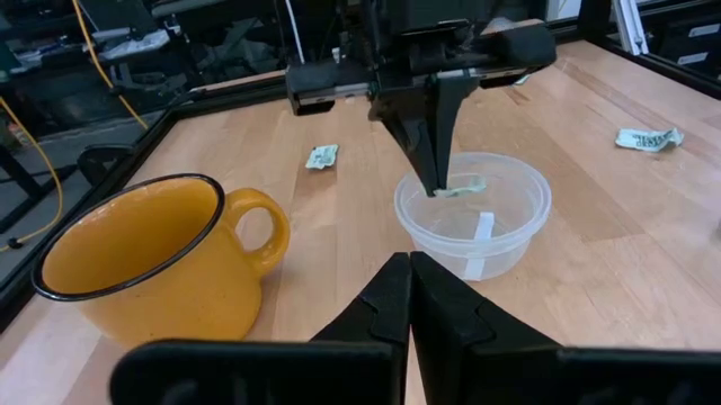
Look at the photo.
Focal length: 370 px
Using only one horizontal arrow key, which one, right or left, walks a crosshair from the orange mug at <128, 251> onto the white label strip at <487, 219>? right
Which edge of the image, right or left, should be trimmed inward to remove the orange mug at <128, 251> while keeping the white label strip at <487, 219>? left
